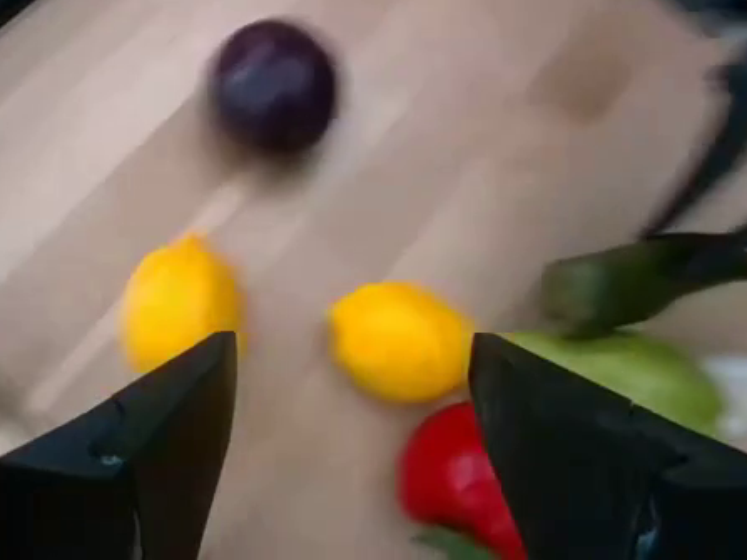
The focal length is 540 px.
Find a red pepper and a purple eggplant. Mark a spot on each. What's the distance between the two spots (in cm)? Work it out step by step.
Red pepper: at (455, 477), depth ≈ 20.7 cm
Purple eggplant: at (274, 82), depth ≈ 24.3 cm
Difference in the image plane ≈ 17.8 cm
Depth difference = 24.3 - 20.7 = 3.6 cm
Straight-line distance = √(difference in the image plane² + depth difference²) = √(17.8² + 3.6²) = 18.2 cm
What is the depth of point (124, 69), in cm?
28.8
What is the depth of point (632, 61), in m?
0.34
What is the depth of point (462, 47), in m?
0.32
